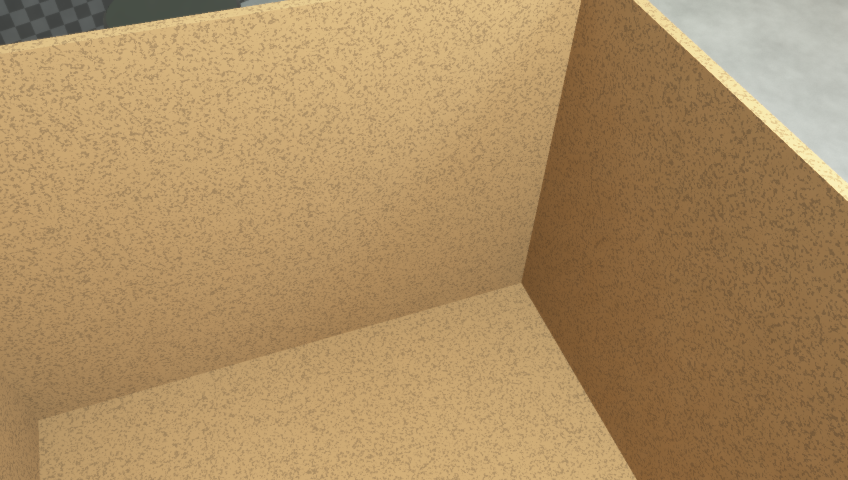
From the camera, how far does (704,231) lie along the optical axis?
0.273 m

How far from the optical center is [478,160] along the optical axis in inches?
14.36

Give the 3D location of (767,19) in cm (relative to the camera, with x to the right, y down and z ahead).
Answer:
(33.2, -21.3, 69.4)

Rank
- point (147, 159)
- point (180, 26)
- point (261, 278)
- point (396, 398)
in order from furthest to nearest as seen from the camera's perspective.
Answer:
point (396, 398)
point (261, 278)
point (147, 159)
point (180, 26)

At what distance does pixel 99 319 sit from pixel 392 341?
0.162 meters

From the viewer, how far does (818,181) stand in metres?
0.216

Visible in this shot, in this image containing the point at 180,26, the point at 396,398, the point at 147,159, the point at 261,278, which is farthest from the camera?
the point at 396,398

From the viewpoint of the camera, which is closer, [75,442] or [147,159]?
[147,159]

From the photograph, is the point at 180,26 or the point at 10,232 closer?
the point at 180,26

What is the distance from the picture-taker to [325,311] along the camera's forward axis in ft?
1.343

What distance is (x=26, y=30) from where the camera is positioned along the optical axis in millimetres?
672

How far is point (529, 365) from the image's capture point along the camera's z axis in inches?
16.56

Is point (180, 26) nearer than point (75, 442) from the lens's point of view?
Yes

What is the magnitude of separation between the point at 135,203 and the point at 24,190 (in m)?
0.042

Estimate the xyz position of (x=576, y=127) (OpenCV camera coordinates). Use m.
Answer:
(0.073, -0.054, 0.346)

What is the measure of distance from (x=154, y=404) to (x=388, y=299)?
14.2 centimetres

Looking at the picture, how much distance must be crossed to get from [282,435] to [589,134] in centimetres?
22.4

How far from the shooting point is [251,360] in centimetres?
41.7

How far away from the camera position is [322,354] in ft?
1.381

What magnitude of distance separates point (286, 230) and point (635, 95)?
173mm

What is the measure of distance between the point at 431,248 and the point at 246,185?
120 millimetres

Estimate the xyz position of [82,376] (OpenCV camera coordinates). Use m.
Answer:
(-0.178, 0.071, 0.375)

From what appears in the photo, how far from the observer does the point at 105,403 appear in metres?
0.395
